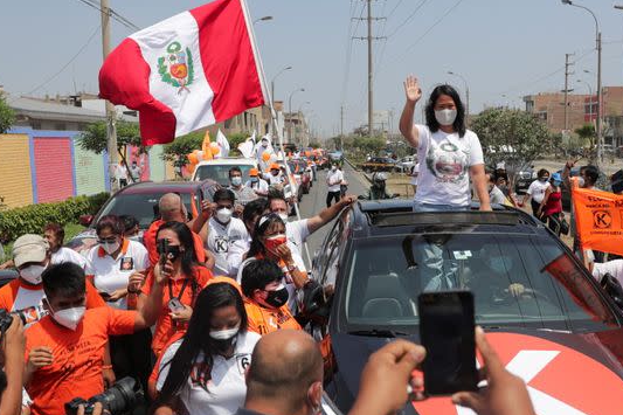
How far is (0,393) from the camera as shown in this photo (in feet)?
8.28

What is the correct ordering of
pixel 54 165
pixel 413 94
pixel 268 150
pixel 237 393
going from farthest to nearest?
pixel 54 165, pixel 268 150, pixel 413 94, pixel 237 393

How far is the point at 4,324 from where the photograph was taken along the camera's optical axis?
335 centimetres

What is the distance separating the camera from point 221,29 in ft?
24.4

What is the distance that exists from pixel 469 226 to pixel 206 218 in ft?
9.42

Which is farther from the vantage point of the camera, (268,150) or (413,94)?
(268,150)

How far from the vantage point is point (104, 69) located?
7165mm

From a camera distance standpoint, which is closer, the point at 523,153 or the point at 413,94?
the point at 413,94

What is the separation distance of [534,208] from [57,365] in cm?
1239

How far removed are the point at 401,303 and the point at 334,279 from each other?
0.45 metres

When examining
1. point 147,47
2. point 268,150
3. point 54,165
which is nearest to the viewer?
point 147,47

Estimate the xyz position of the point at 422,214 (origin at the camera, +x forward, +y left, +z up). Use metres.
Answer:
(5.01, -0.75, -0.05)

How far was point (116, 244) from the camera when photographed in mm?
6384

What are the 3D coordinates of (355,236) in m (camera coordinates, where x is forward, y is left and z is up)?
(4.75, -0.28, -0.19)

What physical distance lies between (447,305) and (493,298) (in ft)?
9.95

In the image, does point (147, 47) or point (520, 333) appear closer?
point (520, 333)

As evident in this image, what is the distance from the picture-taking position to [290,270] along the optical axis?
5676 mm

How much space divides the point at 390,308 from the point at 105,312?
5.18 ft

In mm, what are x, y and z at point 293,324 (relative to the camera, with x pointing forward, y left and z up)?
(3957, 93, -622)

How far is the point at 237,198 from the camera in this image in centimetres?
1222

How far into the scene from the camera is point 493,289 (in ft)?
14.4

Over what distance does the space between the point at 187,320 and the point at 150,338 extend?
1475 mm

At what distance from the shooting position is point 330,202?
74.1 ft
